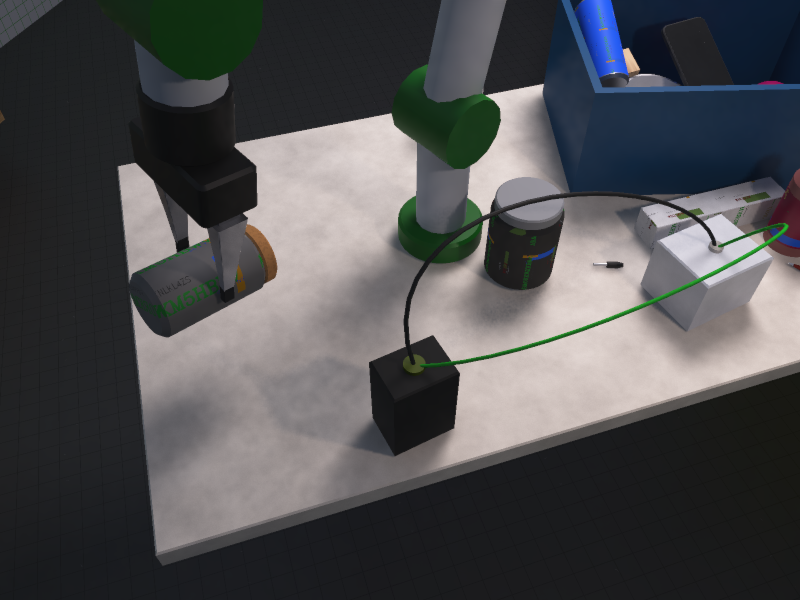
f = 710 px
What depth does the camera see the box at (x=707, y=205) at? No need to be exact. Seen from the camera, the box at (x=707, y=205) lies at a depth of 0.94 metres.
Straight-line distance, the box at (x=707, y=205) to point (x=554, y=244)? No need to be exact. The Euclidean distance from the box at (x=707, y=205) to point (x=554, y=244) measures 0.25 metres.
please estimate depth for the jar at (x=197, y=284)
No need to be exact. Seen from the camera, the jar at (x=197, y=284) lies at a depth of 0.68 metres.
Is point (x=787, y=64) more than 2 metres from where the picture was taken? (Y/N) N.
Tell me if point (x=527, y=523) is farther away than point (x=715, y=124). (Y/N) Y.
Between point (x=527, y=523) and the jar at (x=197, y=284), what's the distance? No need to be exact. The real-world distance between point (x=527, y=523) and the jar at (x=197, y=284) is approximately 1.04 metres.
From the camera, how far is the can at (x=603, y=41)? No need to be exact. The distance between the lens and the can at (x=603, y=41) is 0.97 metres.
